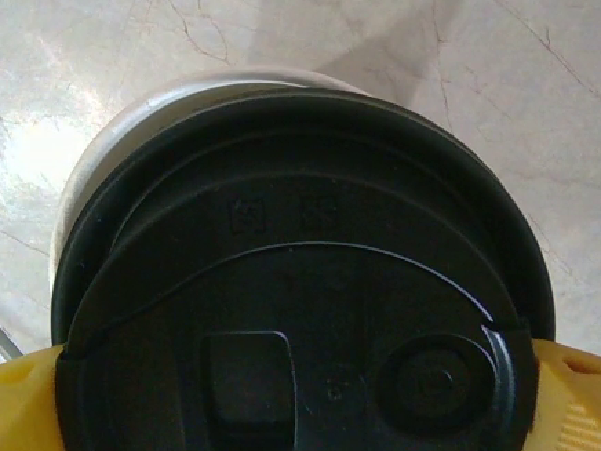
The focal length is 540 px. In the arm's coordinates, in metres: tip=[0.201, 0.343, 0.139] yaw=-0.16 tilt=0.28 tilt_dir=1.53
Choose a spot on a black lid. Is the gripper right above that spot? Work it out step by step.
Black lid: at (302, 295)
Where the gripper would land: (297, 377)
Offset right in the image ~ 0.001 m
Offset up in the image ~ 0.019 m
Image right, in the arm's axes = (cos(yaw), sin(yaw)) = (cos(-0.16), sin(-0.16)) = (0.987, -0.159)
Image up, in the arm's axes = (-sin(yaw), cos(yaw)) = (0.159, 0.987)
Move = offset right * image right + offset up * image up = 0.001 * (0.987, -0.159) + 0.019 * (0.159, 0.987) = (0.004, 0.019) m
New position = tip + move = (0.201, 0.343) + (0.004, 0.019) = (0.205, 0.362) m
Length of the move = sqrt(0.004**2 + 0.019**2) = 0.019 m
Lined up (within 0.02 m)? 0.019 < 0.02, so yes
